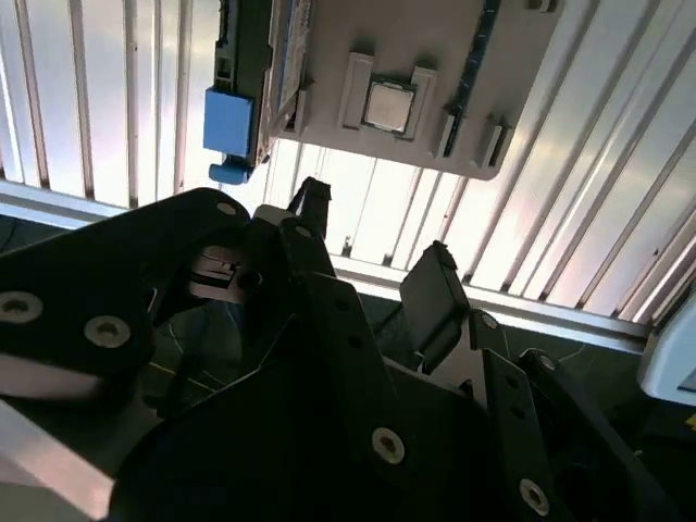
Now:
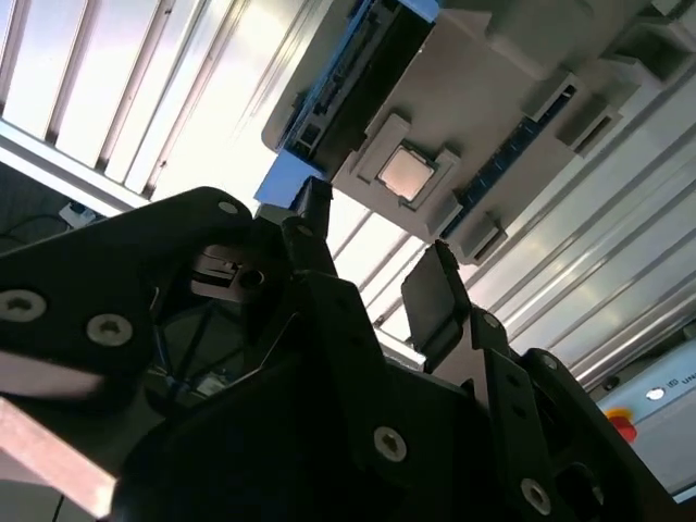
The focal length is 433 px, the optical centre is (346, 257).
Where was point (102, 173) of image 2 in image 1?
hidden
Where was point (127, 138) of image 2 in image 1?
[145, 172]
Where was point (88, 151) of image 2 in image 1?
[120, 195]
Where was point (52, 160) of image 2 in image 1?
[96, 212]
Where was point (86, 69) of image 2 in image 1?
[94, 125]
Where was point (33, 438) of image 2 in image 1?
on the gripper
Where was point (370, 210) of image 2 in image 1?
[372, 158]
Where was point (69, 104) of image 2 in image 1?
[92, 161]
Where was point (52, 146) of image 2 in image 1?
[92, 200]
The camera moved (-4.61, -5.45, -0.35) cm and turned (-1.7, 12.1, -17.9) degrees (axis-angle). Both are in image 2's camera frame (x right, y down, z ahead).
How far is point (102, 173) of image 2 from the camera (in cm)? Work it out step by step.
Same point in image 1: hidden, so can't triangulate
Depth by eye ≈ 35.1 cm
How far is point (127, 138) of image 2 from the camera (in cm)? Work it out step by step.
Same point in image 1: (145, 172)
Lens distortion: small
Without the rotation = (145, 172) rotated by (1.7, -12.1, 17.9) degrees = (64, 66)
Disparity in y = 66 - 138 = -72 px
Pixels from centre = 66 - 257 = -191 px
Depth = (focal length · move down - pixels from centre · move ahead) / disparity = (433 · (-5.45) - (-191) · (-0.35)) / (-72) = (-2359.85 - 66.85) / (-72) = -2426.7 / (-72) = 33.7 cm
